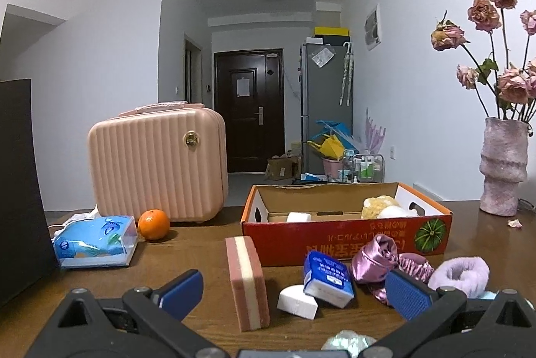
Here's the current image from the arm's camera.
In terms of real-world dimensions, which object is larger, the white foam block at (293, 300) or the vase at (504, 149)?
the vase
The spot occupied by the orange box at (336, 231) is where the vase at (504, 149) needs to end up; what move in the camera's left/right, up/down and forward/back directions gets it there? Roughly is fine.
0.44 m to the left, then 0.16 m down, then 0.14 m back
From the camera's view, to reach the white foam block at (293, 300), which way must the vase at (504, 149) travel horizontally?
left
Along the camera's depth axis, is the vase at (504, 149) closer or farther than the white foam block at (293, 300)?
farther
